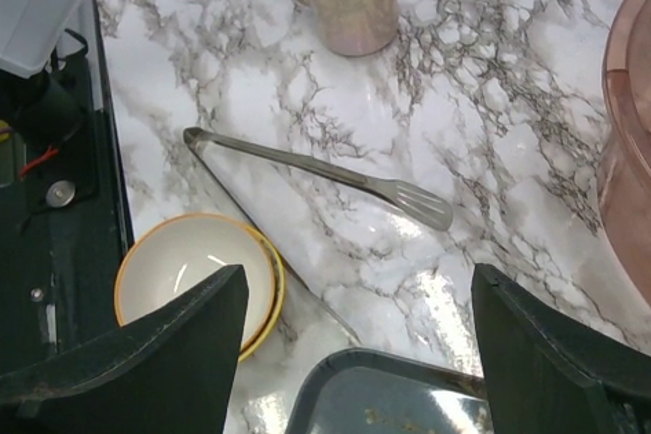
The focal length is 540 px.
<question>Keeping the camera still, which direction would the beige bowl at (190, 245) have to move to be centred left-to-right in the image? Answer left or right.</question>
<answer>right</answer>
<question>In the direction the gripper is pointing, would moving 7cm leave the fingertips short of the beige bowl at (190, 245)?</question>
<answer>yep</answer>
